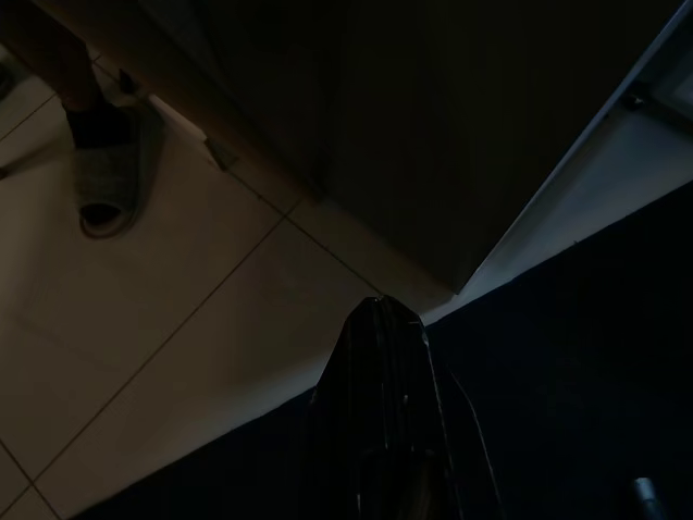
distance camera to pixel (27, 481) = 68.8 centimeters
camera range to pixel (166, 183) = 82.5 centimeters
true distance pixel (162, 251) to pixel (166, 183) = 13.4 centimeters
